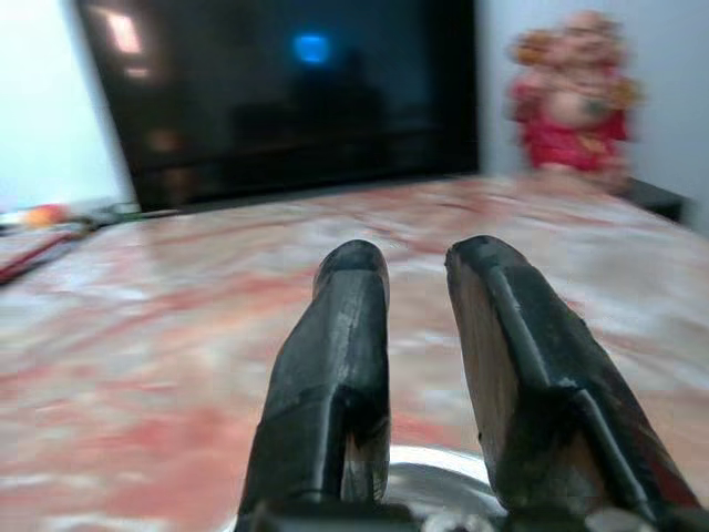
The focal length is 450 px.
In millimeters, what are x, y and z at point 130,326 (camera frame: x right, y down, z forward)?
(-226, 66, 447)

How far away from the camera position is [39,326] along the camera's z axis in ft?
1.535

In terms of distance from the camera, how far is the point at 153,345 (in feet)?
1.342

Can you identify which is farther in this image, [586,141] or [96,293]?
[586,141]

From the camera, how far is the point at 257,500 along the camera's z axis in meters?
0.062

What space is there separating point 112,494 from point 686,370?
1.202ft

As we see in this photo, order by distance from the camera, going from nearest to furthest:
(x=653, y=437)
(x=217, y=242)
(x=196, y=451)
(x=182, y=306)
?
1. (x=653, y=437)
2. (x=196, y=451)
3. (x=182, y=306)
4. (x=217, y=242)

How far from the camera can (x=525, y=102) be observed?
104.6 centimetres

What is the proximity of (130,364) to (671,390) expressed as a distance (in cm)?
40.8

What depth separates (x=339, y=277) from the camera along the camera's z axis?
7.5 cm

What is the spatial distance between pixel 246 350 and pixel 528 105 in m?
0.931

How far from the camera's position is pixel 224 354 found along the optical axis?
1.249 feet

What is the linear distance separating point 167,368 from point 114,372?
4.6cm

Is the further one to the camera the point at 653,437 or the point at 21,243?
the point at 21,243

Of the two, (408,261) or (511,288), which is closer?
(511,288)

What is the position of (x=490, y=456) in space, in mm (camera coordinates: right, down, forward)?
(23, 33, 74)

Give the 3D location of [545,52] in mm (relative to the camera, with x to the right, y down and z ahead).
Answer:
(424, -463, 992)

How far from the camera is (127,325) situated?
45.0 centimetres

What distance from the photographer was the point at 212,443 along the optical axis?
0.918 ft

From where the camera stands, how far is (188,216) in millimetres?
879

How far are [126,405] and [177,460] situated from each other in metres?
0.088

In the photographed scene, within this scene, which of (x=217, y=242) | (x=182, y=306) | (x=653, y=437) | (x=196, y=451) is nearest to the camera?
(x=653, y=437)

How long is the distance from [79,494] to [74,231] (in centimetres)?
76.3
